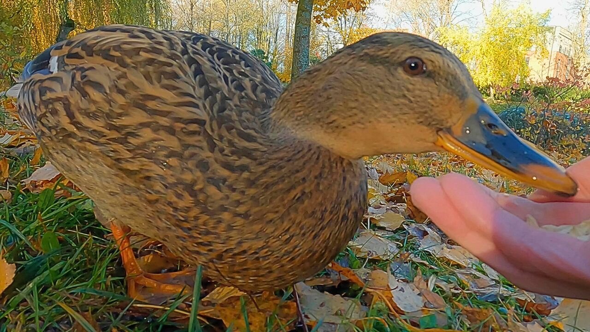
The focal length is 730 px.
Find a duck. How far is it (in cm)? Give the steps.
Pixel: (252, 140)
Endpoints: (25, 124), (574, 182)
Size in pixels = sqrt((574 - 25)^2 + (182 - 124)^2) = 552 px
Physical size ≈ 31.0 cm
Distance from the camera = focal length * physical size / size in pixels = 730 * 31.0 / 552 = 41.0 cm
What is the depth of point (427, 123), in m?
0.37
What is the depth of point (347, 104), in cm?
39.2
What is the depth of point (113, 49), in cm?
46.0
